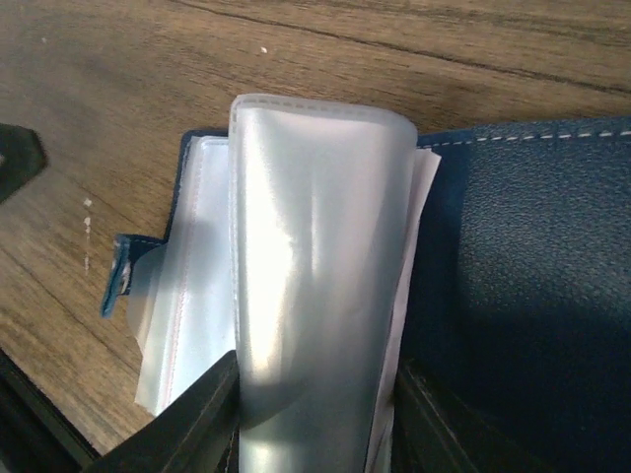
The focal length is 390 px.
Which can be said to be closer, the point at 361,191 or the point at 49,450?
the point at 361,191

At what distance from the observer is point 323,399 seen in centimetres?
7.3

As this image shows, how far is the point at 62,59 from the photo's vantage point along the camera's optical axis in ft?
0.595

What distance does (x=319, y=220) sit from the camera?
0.070 m

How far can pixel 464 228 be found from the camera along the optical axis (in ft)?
0.310

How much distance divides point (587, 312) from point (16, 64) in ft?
0.878

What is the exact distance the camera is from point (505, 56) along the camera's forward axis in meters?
0.095

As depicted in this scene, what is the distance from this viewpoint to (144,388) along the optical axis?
0.476 feet

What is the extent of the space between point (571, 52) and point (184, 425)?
0.111m

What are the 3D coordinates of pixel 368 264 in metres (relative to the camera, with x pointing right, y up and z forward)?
(0.010, -0.005, 0.072)

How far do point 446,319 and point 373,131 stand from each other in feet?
0.168

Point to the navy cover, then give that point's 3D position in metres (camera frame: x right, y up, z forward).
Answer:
(532, 297), at (0.050, -0.014, 0.087)

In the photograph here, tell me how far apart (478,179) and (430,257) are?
0.074 ft

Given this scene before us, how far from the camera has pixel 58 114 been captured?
18.1 centimetres

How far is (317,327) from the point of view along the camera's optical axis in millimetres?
71

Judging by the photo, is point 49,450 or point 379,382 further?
point 49,450

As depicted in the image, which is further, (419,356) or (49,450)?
(49,450)

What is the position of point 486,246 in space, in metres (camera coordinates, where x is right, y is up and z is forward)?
(0.042, -0.003, 0.092)
